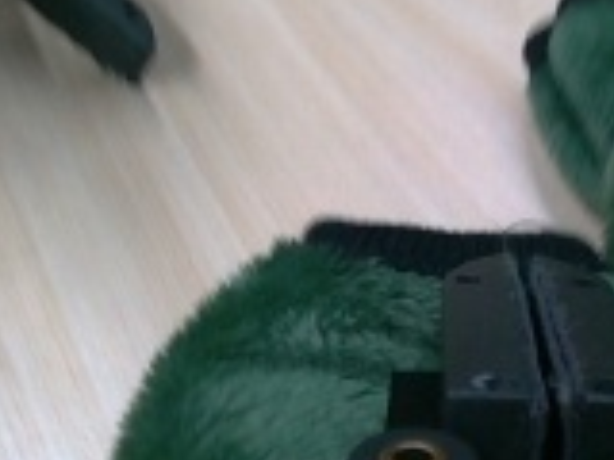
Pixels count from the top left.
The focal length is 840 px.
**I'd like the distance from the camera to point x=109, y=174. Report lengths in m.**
0.213 m, roughly.

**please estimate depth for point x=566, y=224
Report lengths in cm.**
17.4 cm from the camera.

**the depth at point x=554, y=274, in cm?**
Its depth is about 9.4 cm.

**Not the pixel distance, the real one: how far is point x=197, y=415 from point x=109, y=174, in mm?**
About 125 mm apart.

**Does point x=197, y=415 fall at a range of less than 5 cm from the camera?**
no

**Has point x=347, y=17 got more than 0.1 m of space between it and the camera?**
yes

